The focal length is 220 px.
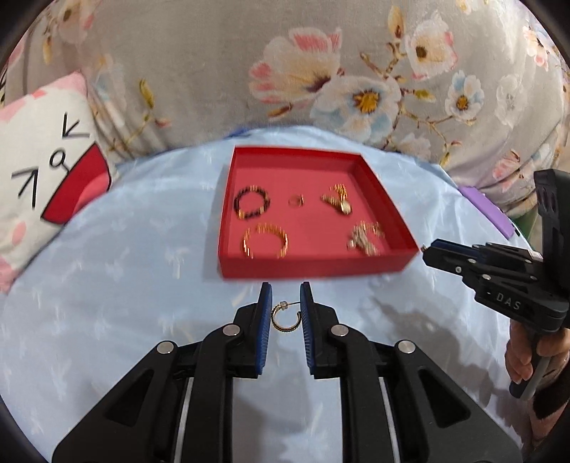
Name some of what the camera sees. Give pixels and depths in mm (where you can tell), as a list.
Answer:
- red tray (313, 266): 232 mm
- gold bracelet (265, 240)
- chain (365, 238)
- floral fabric backdrop (320, 71): 349 mm
- dark bead bracelet (251, 203)
- gold watch (337, 199): 366 mm

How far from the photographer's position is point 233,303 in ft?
0.713

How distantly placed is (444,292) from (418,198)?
0.237 metres

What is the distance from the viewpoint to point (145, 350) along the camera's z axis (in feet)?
0.516

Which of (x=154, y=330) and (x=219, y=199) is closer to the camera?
(x=154, y=330)

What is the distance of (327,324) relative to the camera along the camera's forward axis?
85 mm

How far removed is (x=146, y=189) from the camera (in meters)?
0.323

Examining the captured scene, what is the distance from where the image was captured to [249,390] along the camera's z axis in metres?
0.151

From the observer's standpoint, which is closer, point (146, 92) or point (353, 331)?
point (353, 331)

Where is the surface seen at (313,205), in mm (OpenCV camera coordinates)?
(45, -41, 346)

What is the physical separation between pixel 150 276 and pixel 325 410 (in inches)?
9.32

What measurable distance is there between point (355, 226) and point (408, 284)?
120 millimetres

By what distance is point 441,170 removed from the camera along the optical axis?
0.508 meters

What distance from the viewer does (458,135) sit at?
0.455 metres

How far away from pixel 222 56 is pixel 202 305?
0.414 m

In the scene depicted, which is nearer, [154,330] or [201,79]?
[154,330]

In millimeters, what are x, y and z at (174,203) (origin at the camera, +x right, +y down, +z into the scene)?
(-181, -45, 324)

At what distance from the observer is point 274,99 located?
1.297 ft
